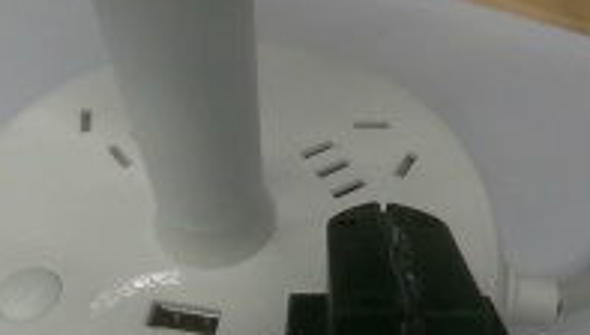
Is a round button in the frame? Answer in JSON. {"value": true}
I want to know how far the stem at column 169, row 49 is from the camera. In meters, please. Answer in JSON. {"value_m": 0.091}
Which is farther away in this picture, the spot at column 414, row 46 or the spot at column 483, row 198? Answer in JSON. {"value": "spot at column 414, row 46"}
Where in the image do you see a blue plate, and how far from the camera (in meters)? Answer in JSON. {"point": null, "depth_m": null}
